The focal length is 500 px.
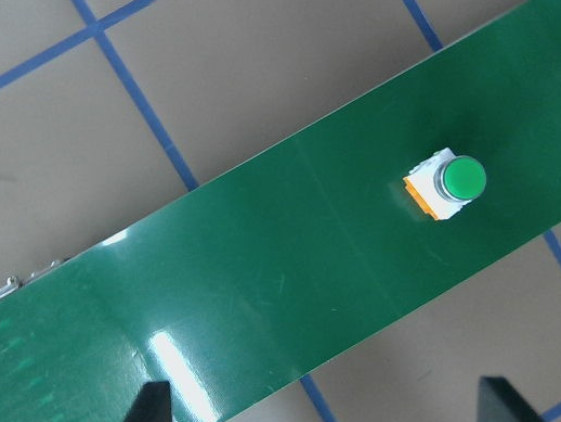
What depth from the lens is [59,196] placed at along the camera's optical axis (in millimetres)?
415

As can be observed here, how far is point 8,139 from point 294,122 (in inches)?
9.35

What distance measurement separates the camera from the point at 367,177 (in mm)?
349

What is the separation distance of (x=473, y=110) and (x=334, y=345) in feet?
0.630

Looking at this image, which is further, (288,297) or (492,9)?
(492,9)

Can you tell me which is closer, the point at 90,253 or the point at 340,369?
the point at 90,253

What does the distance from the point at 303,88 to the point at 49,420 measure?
314 millimetres

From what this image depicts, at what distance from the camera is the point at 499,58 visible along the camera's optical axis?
35.5 centimetres

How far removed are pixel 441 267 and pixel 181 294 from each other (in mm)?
180

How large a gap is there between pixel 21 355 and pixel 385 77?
35.0cm

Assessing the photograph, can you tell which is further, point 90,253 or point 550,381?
point 550,381

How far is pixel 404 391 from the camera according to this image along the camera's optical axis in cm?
42.2

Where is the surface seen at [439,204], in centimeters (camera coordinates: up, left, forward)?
(0.4, -10.5, 33.2)

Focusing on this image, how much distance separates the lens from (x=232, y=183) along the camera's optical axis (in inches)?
13.60

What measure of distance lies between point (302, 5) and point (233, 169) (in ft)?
0.579

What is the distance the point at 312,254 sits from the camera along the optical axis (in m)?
0.346

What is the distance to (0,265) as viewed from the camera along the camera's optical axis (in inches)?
16.19

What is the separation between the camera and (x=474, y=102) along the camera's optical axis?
0.353 m

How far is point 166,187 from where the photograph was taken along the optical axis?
1.373ft

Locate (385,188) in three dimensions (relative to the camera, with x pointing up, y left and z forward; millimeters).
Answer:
(16, -73, 349)

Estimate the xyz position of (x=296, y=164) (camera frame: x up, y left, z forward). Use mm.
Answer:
(32, -11, 347)
